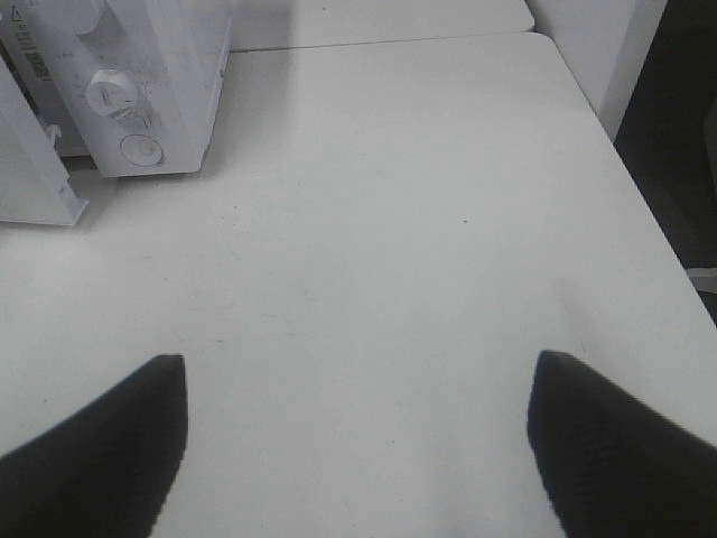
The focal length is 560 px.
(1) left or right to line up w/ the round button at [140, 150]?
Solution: Left
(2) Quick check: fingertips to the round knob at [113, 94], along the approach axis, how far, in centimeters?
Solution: Roughly 36.0 centimeters
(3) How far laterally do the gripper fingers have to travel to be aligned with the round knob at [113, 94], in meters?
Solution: Left 0.185 meters
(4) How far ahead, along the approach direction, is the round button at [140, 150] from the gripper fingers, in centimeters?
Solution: Roughly 40.6 centimeters
